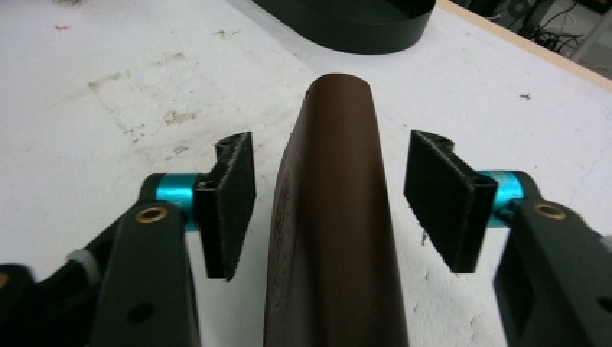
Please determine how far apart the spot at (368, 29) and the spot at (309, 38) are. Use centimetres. 5.6
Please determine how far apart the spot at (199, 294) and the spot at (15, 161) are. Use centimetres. 14.2
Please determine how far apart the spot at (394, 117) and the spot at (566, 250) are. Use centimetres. 18.7
